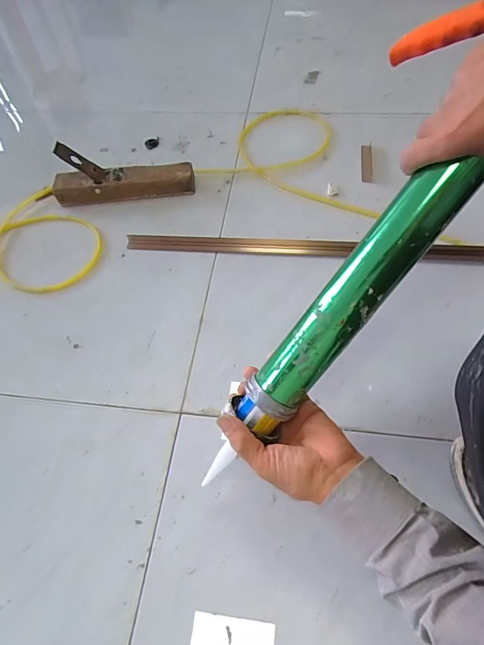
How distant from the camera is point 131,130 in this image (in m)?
0.872

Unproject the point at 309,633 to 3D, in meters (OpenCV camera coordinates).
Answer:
(0.072, 0.332, 0.425)

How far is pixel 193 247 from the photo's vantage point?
727 millimetres

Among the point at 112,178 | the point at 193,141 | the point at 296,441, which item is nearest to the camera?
the point at 296,441

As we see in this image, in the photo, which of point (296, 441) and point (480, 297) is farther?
point (480, 297)

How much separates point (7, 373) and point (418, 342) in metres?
0.620

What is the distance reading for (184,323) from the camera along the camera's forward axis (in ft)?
2.131

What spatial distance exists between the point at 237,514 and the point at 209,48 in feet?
5.254

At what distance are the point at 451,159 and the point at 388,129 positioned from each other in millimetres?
660

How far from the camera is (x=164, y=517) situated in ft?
1.607

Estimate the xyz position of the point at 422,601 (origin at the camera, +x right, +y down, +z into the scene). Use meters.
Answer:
(0.136, 0.211, 0.300)

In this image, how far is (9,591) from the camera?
1.483ft

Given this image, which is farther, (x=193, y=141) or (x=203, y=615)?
(x=193, y=141)

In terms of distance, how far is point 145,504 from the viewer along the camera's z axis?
0.501 m

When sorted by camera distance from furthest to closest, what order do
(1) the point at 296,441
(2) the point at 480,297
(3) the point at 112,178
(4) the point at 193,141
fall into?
(4) the point at 193,141
(3) the point at 112,178
(2) the point at 480,297
(1) the point at 296,441

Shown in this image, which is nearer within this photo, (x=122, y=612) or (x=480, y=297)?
(x=122, y=612)

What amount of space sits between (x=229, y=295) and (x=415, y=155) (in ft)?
1.276

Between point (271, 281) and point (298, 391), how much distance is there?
0.332 meters

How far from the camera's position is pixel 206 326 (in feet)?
2.093

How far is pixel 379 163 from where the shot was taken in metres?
0.847

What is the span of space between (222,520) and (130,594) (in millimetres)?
127

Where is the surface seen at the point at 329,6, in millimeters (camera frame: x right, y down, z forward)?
(264, -953, 1197)

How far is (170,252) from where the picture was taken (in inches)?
28.53
